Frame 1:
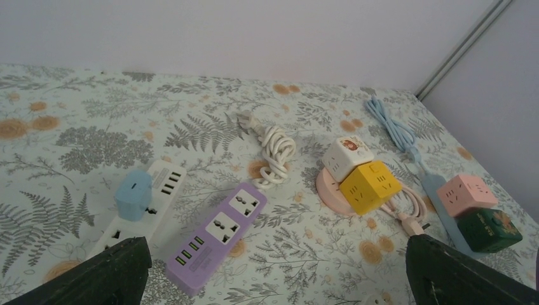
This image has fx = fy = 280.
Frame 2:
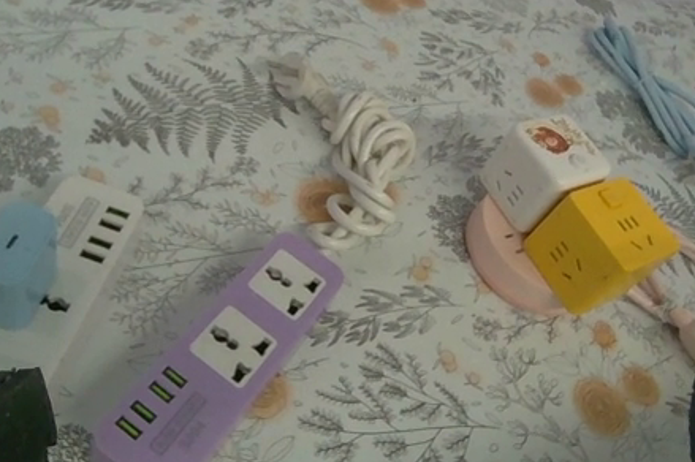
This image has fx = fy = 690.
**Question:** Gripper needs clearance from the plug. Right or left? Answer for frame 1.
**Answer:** right

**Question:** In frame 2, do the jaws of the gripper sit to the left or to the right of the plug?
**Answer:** right

